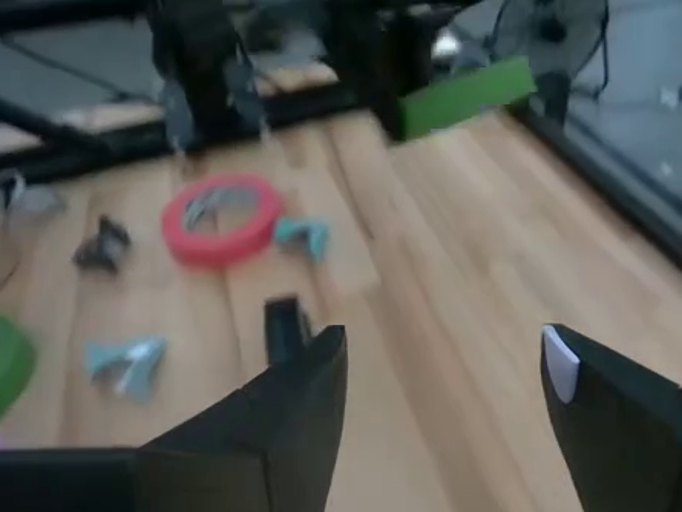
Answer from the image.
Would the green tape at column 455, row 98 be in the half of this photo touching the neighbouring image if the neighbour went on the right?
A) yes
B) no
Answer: A
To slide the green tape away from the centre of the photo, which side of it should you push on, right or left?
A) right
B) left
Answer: B
